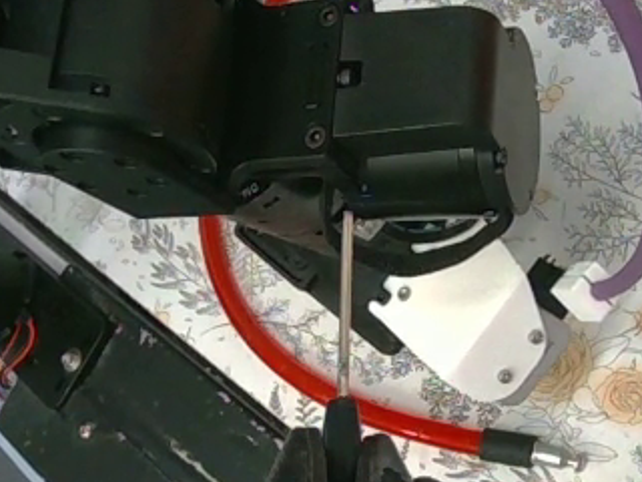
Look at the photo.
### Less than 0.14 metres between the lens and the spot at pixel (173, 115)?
no

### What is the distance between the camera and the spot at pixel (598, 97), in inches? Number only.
17.9

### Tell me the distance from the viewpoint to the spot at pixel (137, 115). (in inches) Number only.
8.5

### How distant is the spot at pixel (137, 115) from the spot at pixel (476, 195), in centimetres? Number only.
10.3

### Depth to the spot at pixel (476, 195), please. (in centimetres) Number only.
26.2

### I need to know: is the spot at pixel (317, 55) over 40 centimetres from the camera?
no

